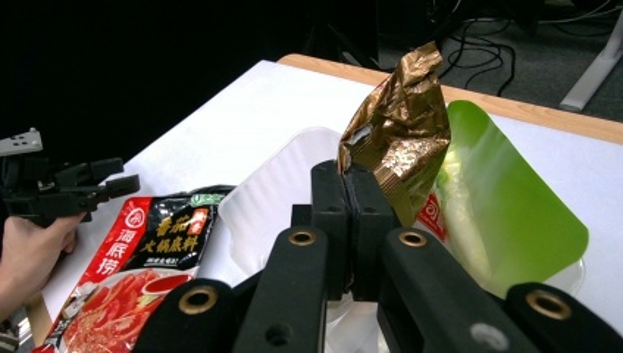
Looking at this photo, what's the depth of the spot at pixel (138,46)? Answer in centimetres. 98 cm
How far back from the lens is the green packet near (506,214)? Answer in centimetres. 12 cm
From where the camera stands, is the spot at pixel (259,215) or the spot at pixel (490,25) closer? The spot at pixel (259,215)
